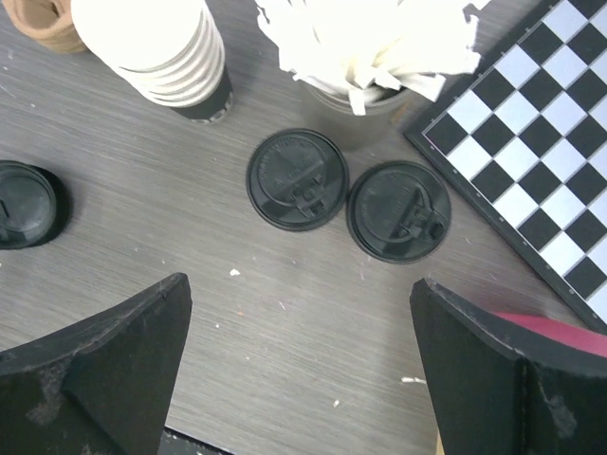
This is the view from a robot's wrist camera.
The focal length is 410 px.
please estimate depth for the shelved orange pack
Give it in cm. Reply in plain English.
I can't find the shelved orange pack in this picture.
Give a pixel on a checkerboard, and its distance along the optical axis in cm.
(594, 142), 43.7 cm
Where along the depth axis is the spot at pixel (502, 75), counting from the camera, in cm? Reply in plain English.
The spot at pixel (502, 75) appears at a camera distance of 44.4 cm.
